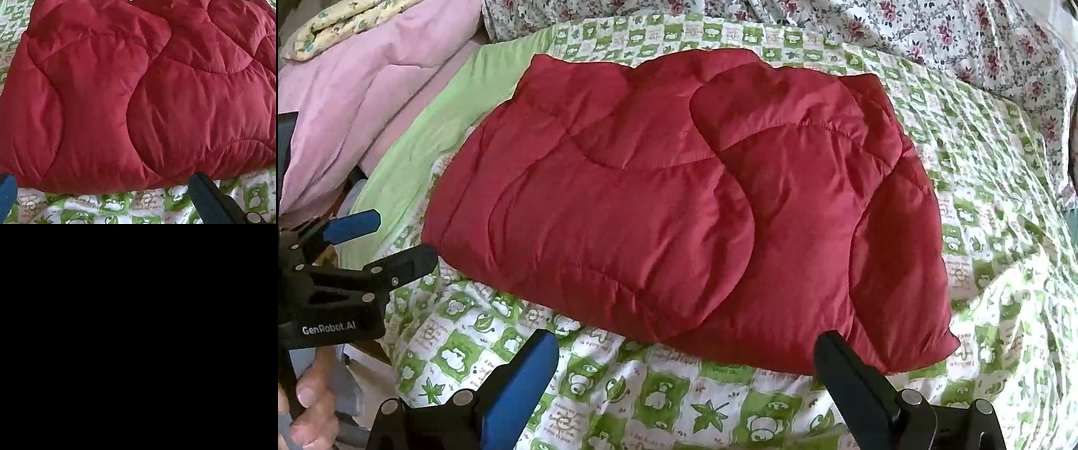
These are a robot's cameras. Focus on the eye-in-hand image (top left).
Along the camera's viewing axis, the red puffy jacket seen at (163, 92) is 19.4 cm out.
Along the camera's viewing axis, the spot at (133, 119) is 18.6 cm out.
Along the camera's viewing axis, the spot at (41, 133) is 18.0 cm out.
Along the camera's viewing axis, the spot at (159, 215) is 23.0 cm out.
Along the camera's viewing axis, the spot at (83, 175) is 17.8 cm out.
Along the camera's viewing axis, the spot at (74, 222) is 19.4 cm out.
